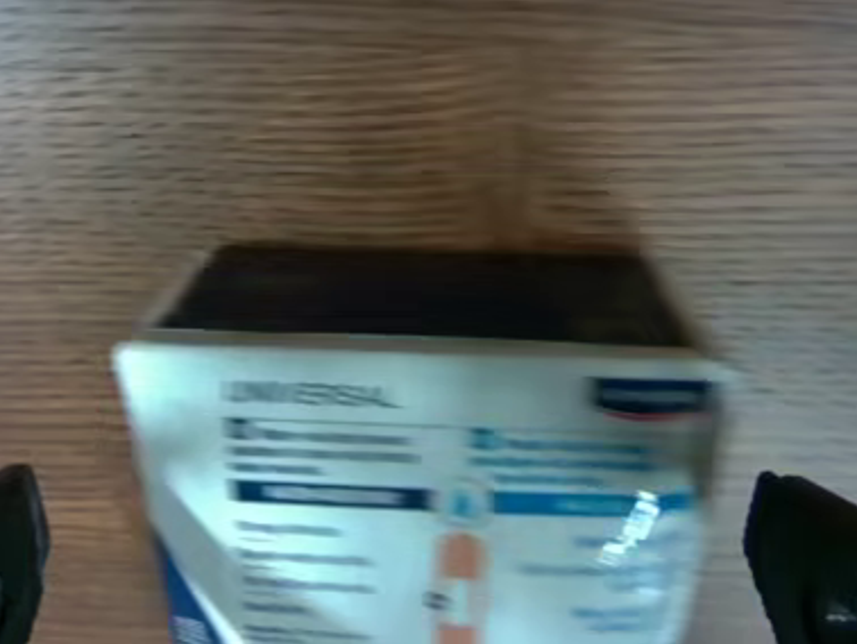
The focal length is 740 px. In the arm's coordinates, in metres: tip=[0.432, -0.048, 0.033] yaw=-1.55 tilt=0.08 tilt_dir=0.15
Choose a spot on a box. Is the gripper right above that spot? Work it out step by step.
Box: pixel (425, 418)
Where the gripper would land: (414, 485)
Gap right in the image ≈ 0.002 m
Gap up in the image ≈ 0.010 m
Image right, in the arm's axes = (cos(yaw), sin(yaw)) = (cos(-1.55), sin(-1.55)) = (0.021, -1.000)
Image up, in the arm's axes = (-sin(yaw), cos(yaw)) = (1.000, 0.021)
Move = gap right * image right + gap up * image up = 0.002 * (0.021, -1.000) + 0.010 * (1.000, 0.021) = (0.010, -0.002) m
Goal = tip + move = (0.432, -0.048) + (0.010, -0.002) = (0.442, -0.050) m
Length of the move = sqrt(0.010^2 + (-0.002)^2) = 0.010 m
Lined up (within 0.02 m)? 0.010 < 0.02, so yes
